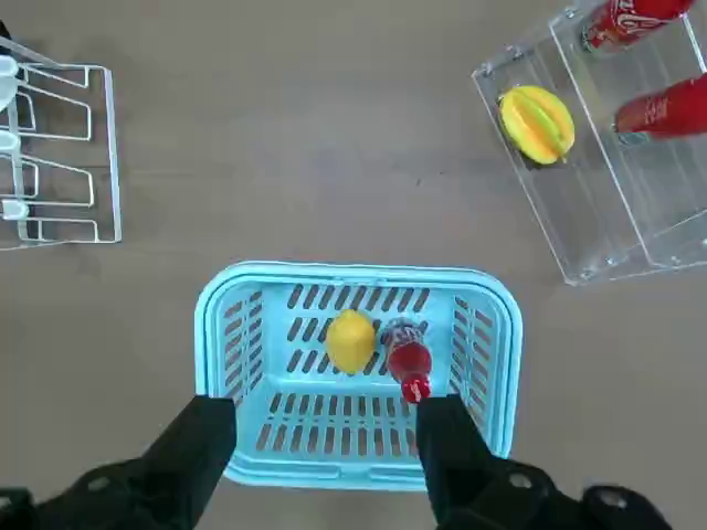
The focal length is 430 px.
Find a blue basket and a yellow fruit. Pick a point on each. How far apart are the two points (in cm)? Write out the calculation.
Blue basket: at (487, 331), depth ≈ 46.2 cm
Yellow fruit: at (350, 340), depth ≈ 54.7 cm
Difference in the image plane ≈ 15.1 cm
Depth difference = 54.7 − 46.2 = 8.5 cm
Distance = √(difference in the image plane² + depth difference²) = √(15.1² + 8.5²) = 17.3 cm
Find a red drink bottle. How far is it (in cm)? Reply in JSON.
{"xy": [407, 358], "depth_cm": 47.0}
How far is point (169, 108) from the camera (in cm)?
55.8
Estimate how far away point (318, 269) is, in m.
0.409
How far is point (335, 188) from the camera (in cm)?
57.2
